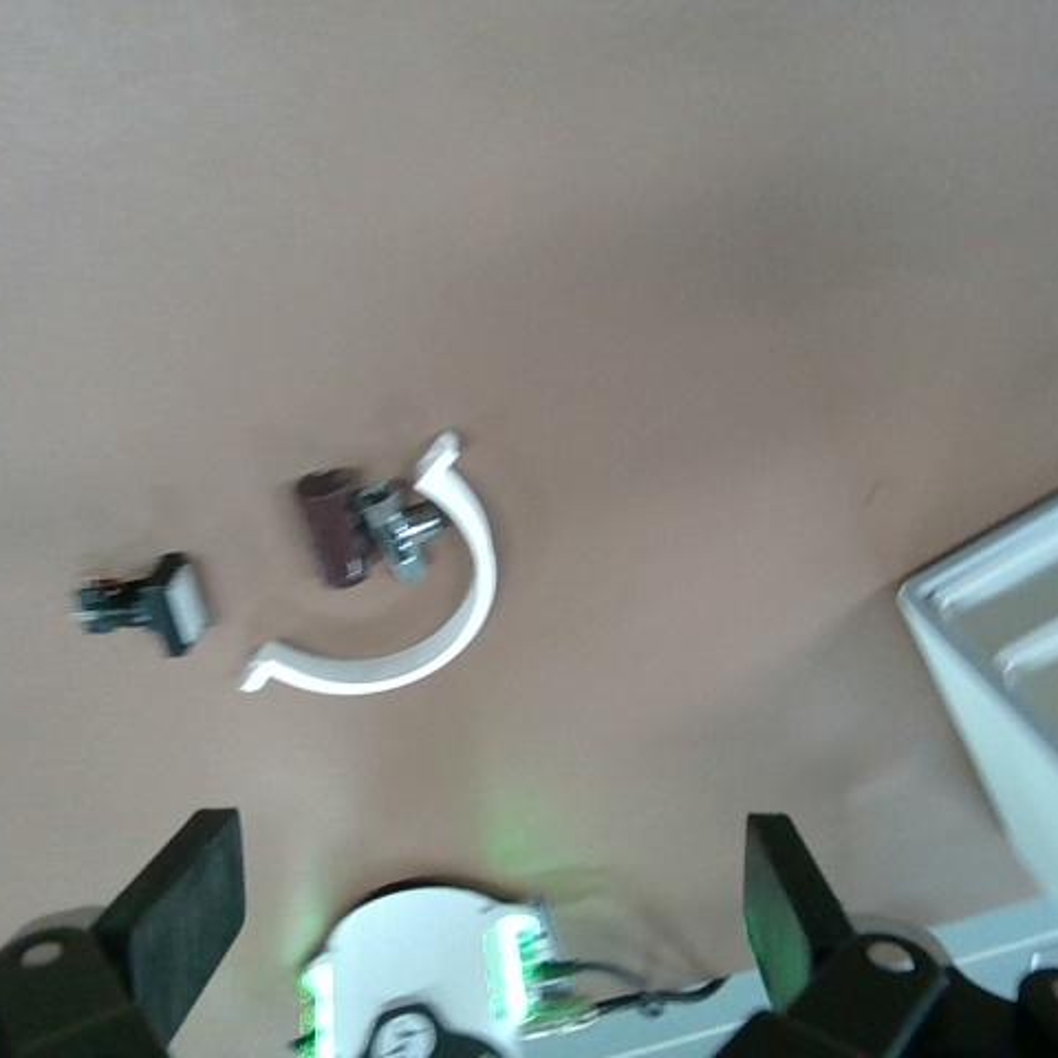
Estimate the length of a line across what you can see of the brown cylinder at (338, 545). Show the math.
Physical span ≈ 6.3 cm
Opposite edges: (321, 473), (348, 584)
Span in the image = √((348 - 321)² + (584 - 473)²) = 114 px
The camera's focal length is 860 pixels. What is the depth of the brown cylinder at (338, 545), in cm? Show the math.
Distance from the camera = focal length · physical span / span in the image = 860 · 6.3 / 114 = 47.5 cm
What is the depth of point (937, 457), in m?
0.534
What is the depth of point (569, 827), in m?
0.657
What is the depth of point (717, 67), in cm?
39.5
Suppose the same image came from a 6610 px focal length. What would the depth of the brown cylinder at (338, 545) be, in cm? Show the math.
Distance from the camera = focal length · physical span / span in the image = 6610 · 6.3 / 114 = 365.3 cm
